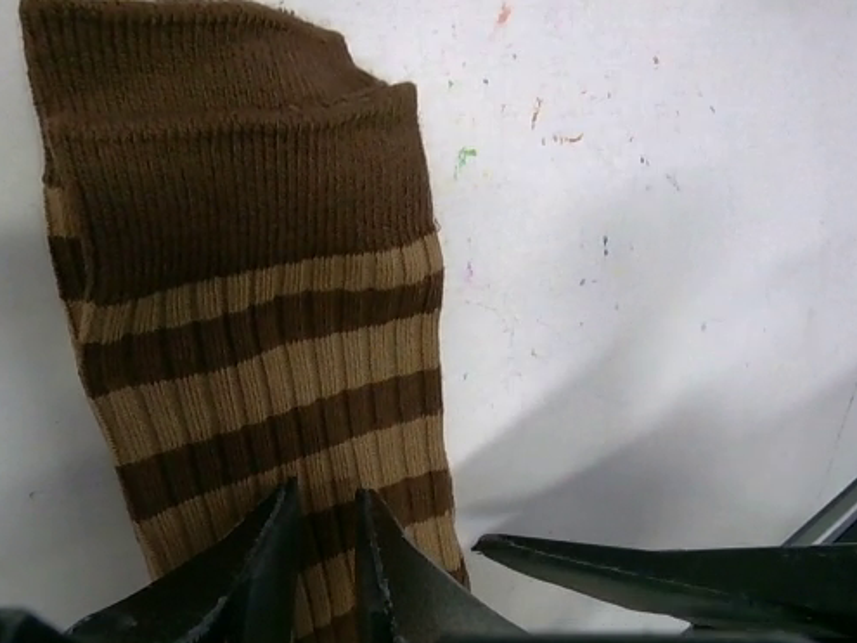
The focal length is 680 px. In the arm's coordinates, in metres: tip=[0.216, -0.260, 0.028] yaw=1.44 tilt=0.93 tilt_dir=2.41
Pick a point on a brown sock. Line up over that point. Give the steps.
Brown sock: pixel (244, 246)
Going straight down, the gripper lands at: (316, 497)
Error right in the image ≈ -0.021 m
Error up in the image ≈ 0.053 m
Image right, in the arm's axes = (cos(yaw), sin(yaw)) = (cos(1.44), sin(1.44)) = (0.130, 0.991)
Image up, in the arm's axes = (-sin(yaw), cos(yaw)) = (-0.991, 0.130)
Move = error right × image right + error up × image up = -0.021 × (0.130, 0.991) + 0.053 × (-0.991, 0.130) = (-0.055, -0.014) m
Target = tip + move = (0.216, -0.260) + (-0.055, -0.014) = (0.161, -0.274) m
Distance to move = √((-0.055)² + (-0.014)²) = 0.057 m
Lined up before the move (within 0.02 m)? 0.057 ≥ 0.02, so no
